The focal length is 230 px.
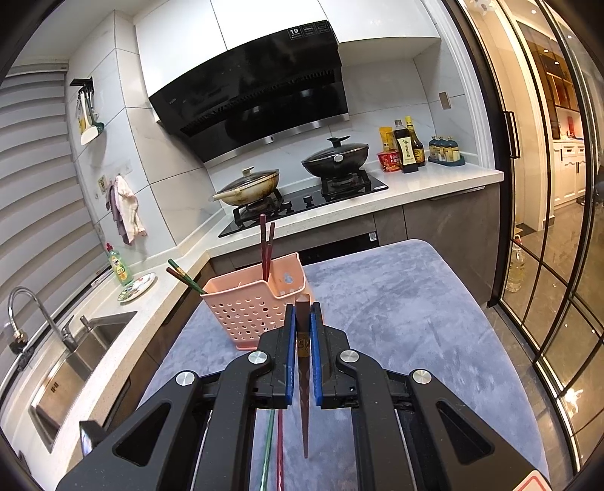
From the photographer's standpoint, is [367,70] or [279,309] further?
[367,70]

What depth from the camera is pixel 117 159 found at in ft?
2.404

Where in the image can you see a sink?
(76, 359)

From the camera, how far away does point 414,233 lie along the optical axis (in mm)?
843

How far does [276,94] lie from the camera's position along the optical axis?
95.1cm

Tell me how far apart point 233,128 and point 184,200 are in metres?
0.461

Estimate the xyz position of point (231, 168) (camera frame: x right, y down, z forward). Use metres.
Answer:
(-0.442, -0.521, 1.317)

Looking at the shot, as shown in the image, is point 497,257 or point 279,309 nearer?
point 279,309

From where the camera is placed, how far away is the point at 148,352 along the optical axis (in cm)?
49.2

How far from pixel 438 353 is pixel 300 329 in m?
0.283

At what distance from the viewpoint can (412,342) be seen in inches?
12.46

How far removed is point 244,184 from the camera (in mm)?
958

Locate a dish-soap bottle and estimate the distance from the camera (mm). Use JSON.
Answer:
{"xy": [119, 264], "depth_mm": 857}

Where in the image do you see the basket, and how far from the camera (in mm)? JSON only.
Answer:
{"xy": [253, 302], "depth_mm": 371}

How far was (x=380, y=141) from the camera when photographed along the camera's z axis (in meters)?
1.203

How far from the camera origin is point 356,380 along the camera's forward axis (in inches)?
2.55

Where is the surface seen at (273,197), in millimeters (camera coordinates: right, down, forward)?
(-151, -286, 1162)

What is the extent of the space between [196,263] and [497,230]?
1.315 metres

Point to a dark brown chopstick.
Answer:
(303,378)

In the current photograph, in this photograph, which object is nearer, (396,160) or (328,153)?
(328,153)

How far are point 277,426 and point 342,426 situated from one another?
3.66 inches

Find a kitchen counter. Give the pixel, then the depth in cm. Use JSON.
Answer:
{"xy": [415, 185], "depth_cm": 81.3}
